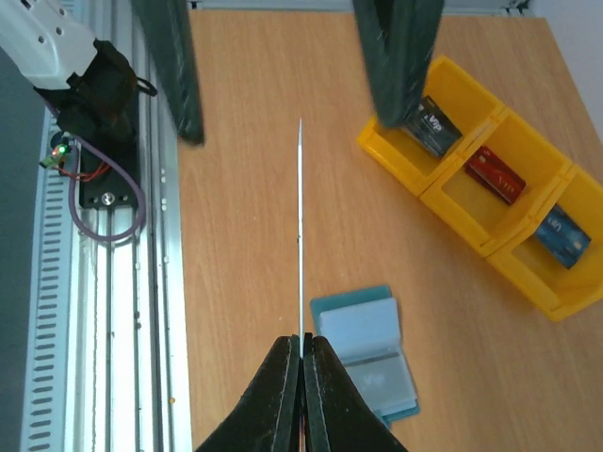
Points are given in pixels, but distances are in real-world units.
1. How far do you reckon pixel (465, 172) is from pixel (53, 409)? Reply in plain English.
The 3D distance between pixel (465, 172) and pixel (53, 409) comes to 61.0 centimeters.
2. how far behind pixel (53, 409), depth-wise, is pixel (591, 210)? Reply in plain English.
How much farther pixel (591, 210) is than pixel (53, 409) from the camera: 12.9 centimeters.
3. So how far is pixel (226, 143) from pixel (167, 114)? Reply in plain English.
Straight-line distance, pixel (226, 143) to pixel (167, 114): 9.5 centimeters.
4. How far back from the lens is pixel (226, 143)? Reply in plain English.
The depth at pixel (226, 143) is 52.3 centimeters.
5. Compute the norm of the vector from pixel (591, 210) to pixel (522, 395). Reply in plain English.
As the crow flies, pixel (591, 210) to pixel (522, 395) is 27.4 centimeters.
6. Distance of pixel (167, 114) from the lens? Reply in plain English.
Measured from the camera, pixel (167, 114) is 52.5 centimeters away.
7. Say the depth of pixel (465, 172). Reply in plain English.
Pixel (465, 172) is at a depth of 56.5 centimeters.
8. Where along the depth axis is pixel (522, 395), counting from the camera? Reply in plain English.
The camera is separated from pixel (522, 395) by 46.9 centimeters.
